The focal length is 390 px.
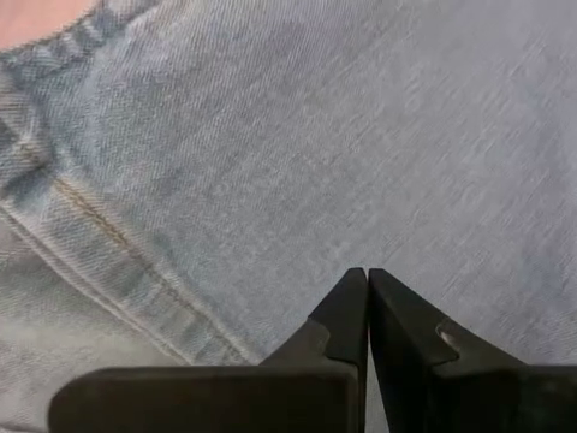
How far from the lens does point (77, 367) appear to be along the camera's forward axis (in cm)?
14.2

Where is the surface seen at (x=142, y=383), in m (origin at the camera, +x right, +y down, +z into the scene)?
(-0.013, 0.015, 0.037)

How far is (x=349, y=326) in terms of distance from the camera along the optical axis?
0.229 feet

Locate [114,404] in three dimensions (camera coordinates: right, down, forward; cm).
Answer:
(-1.6, 1.8, 3.8)

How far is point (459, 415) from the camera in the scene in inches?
1.76

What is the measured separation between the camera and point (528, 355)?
0.14 m

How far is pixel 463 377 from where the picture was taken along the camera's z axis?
4.4cm

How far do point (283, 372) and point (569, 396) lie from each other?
0.086ft

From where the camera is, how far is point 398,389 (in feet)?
0.24

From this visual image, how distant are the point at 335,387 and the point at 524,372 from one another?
17mm

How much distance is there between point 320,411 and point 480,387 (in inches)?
0.71

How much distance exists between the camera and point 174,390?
3.7 cm

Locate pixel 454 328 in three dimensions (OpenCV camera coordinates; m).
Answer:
(0.030, 0.020, 0.068)

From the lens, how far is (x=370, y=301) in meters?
0.09

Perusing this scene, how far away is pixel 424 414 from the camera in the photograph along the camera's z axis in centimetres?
5.7
